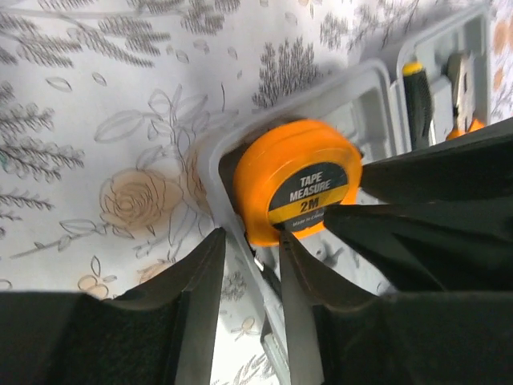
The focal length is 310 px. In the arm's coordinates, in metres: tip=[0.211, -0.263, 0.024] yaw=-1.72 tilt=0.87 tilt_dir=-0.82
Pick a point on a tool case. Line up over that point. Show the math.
Tool case: pixel (361, 100)
Going straight down, the gripper lands at: (250, 235)
Offset right in the picture ≈ 0.071 m
Offset up in the picture ≈ 0.064 m
Picture right, in the arm's axes = (cos(yaw), sin(yaw)) = (cos(-1.72), sin(-1.72)) = (-0.149, -0.989)
Picture up, in the arm's axes = (-sin(yaw), cos(yaw)) = (0.989, -0.149)
Move = offset right × picture right + offset up × picture up = 0.071 × (-0.149, -0.989) + 0.064 × (0.989, -0.149) = (0.053, -0.080) m
Goal = tip + move = (0.211, -0.263) + (0.053, -0.080) = (0.264, -0.343) m
Length of the move = √(0.053² + (-0.080)²) = 0.096 m
Lined up to begin with (within 0.02 m)? 0.096 ≥ 0.02, so no
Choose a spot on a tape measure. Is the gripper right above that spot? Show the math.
Tape measure: pixel (301, 168)
Going straight down, the gripper lands at: (250, 235)
Offset right in the picture ≈ 0.007 m
Offset up in the picture ≈ 0.034 m
Picture right, in the arm's axes = (cos(yaw), sin(yaw)) = (cos(-1.72), sin(-1.72)) = (-0.149, -0.989)
Picture up, in the arm's axes = (-sin(yaw), cos(yaw)) = (0.989, -0.149)
Move = offset right × picture right + offset up × picture up = 0.007 × (-0.149, -0.989) + 0.034 × (0.989, -0.149) = (0.033, -0.012) m
Goal = tip + move = (0.211, -0.263) + (0.033, -0.012) = (0.244, -0.275) m
Length of the move = √(0.033² + (-0.012)²) = 0.035 m
Lined up (within 0.02 m)? 0.035 ≥ 0.02, so no
